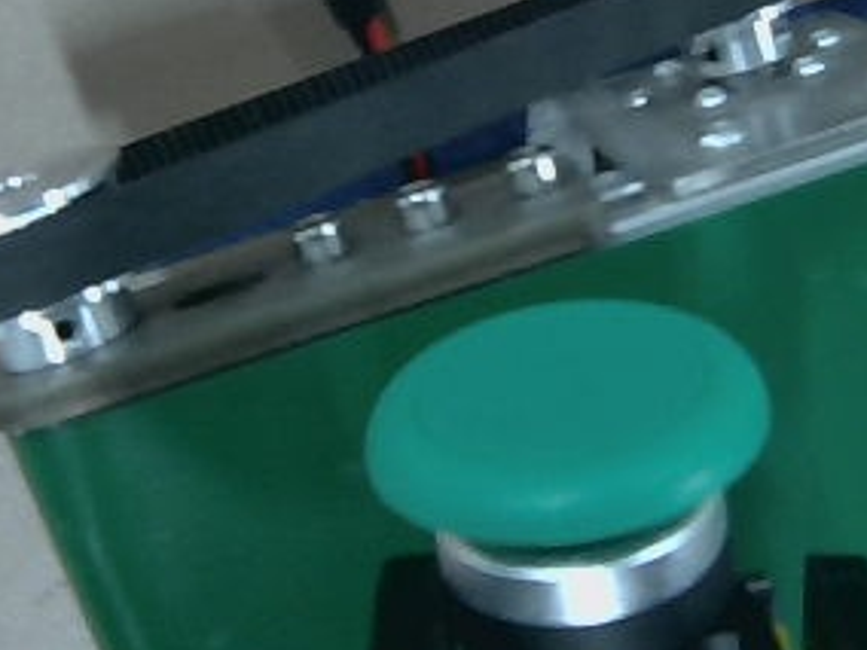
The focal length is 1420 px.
Judging by the image, how wide do you think the green-capped button is? A gripper closing on the green-capped button needs an opening of about 4.0cm.
